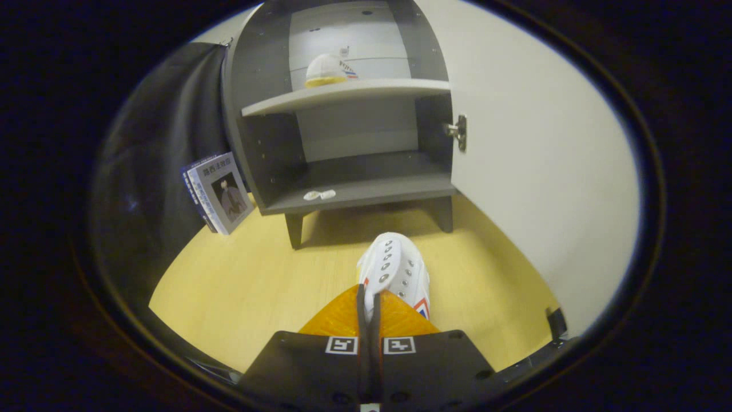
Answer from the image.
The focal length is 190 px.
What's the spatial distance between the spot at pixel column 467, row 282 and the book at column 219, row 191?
634 mm
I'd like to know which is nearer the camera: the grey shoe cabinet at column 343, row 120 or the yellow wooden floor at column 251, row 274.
the yellow wooden floor
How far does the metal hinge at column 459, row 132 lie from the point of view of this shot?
213 mm
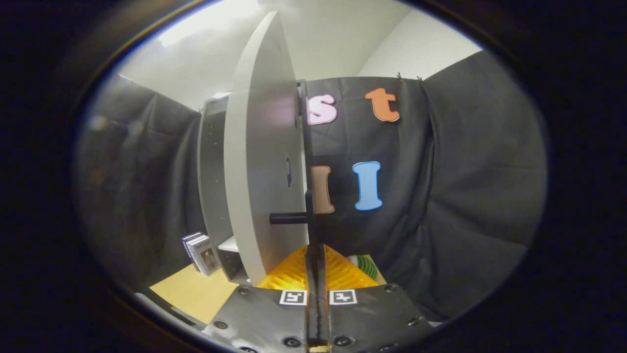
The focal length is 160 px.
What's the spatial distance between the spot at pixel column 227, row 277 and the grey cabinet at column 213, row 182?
438 mm
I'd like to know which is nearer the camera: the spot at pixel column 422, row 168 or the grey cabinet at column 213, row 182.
the grey cabinet at column 213, row 182
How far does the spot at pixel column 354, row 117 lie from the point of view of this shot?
860 mm
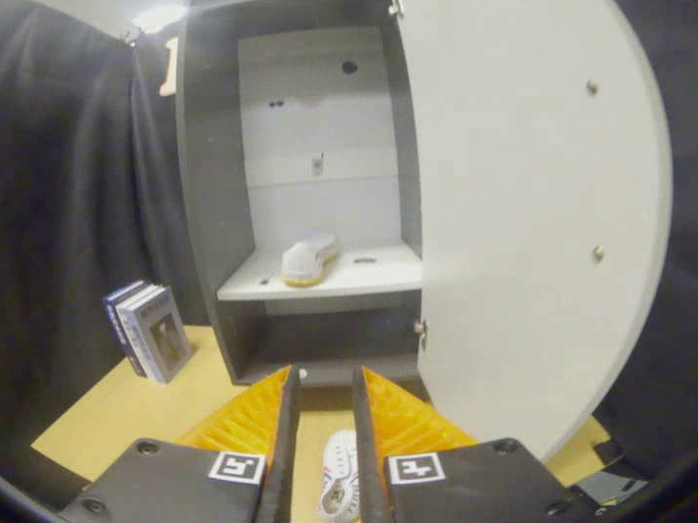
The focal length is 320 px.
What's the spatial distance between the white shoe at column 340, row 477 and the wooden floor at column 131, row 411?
487 mm
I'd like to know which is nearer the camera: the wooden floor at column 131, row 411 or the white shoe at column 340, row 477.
the white shoe
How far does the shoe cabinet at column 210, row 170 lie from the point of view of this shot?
465 mm
